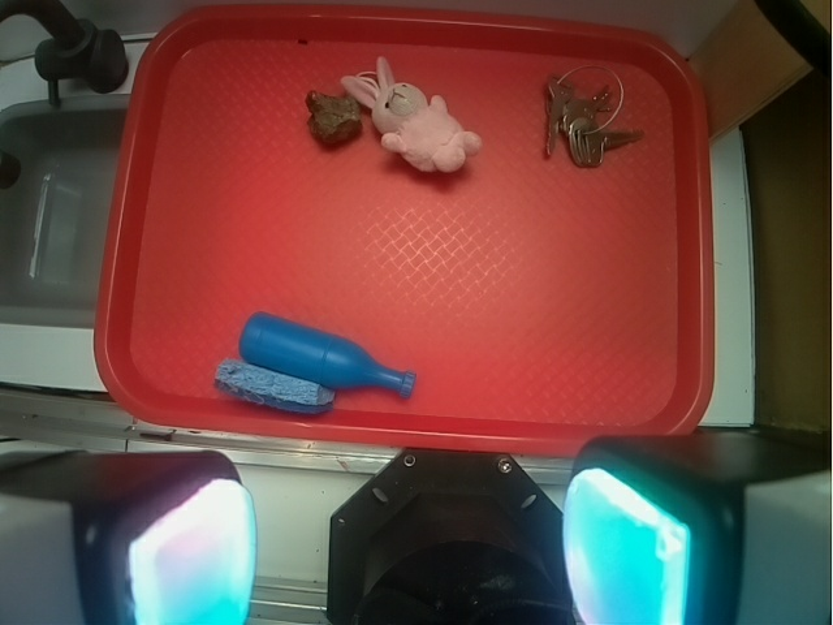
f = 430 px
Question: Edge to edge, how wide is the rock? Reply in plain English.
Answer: The rock: about 36 mm.

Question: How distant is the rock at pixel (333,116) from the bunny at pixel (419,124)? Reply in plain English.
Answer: About 57 mm apart.

